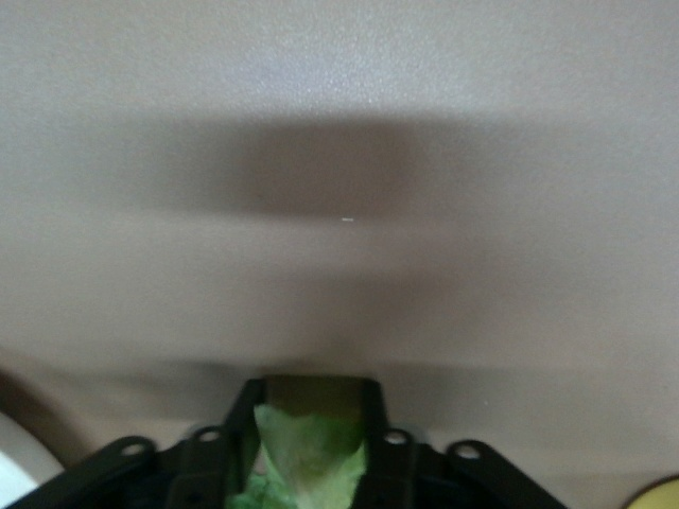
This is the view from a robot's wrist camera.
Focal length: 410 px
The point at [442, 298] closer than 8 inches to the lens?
yep

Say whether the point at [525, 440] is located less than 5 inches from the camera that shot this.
nope

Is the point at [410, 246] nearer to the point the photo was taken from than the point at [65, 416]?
yep

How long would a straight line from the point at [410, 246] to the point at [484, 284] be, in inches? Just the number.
1.2

